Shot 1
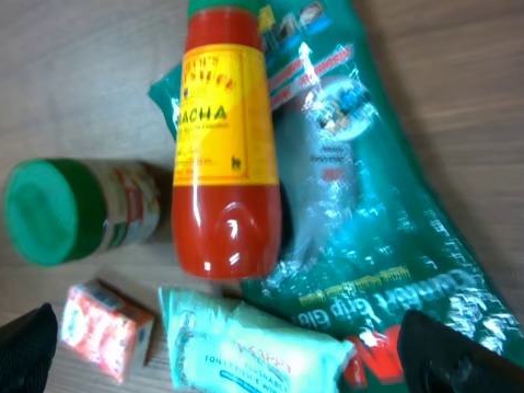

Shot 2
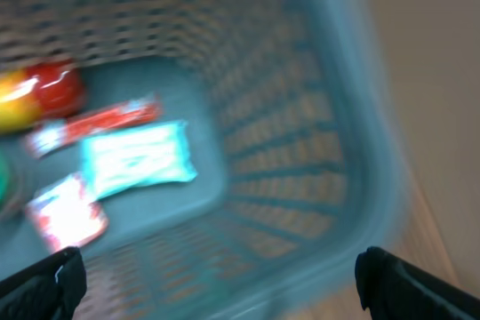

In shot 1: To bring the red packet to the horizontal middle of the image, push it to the right.
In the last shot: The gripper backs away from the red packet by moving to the right.
